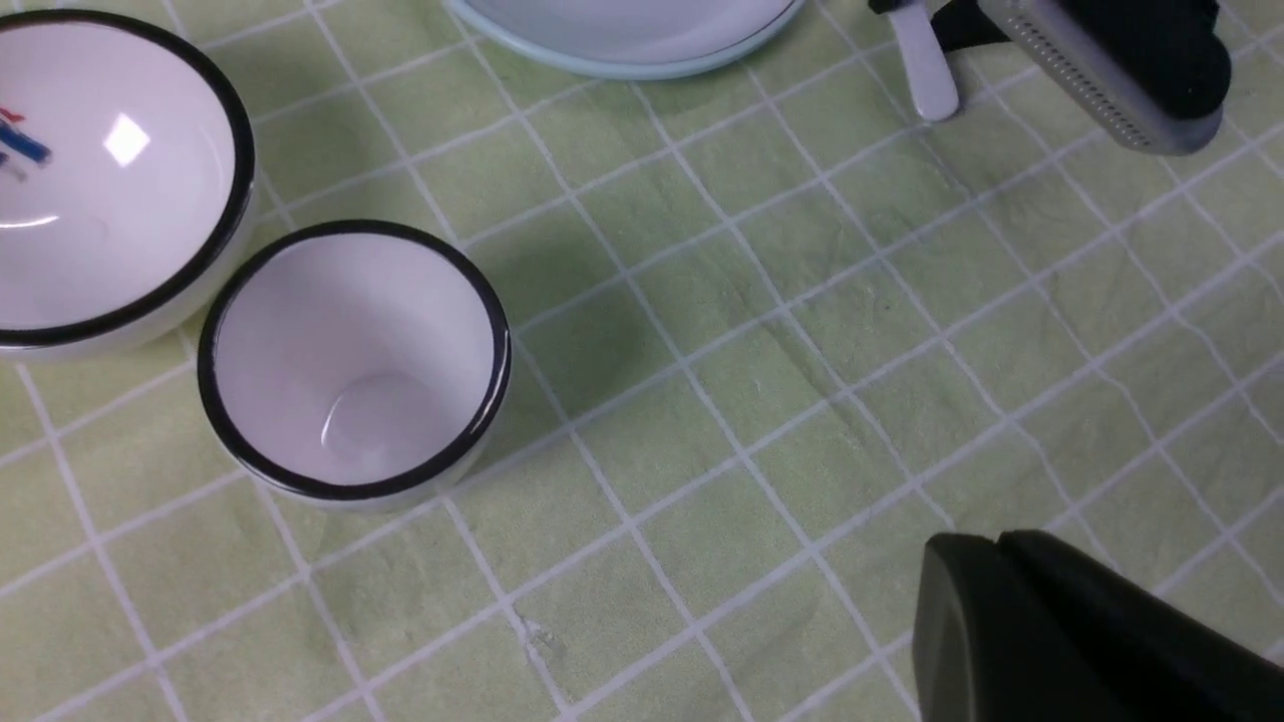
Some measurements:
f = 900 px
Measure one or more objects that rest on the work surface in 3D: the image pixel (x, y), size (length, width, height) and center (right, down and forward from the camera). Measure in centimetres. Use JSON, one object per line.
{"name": "white bowl with black rim", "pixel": [347, 365], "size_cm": [7.6, 7.5, 7.6], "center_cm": [-7.9, 1.2, 26.8]}

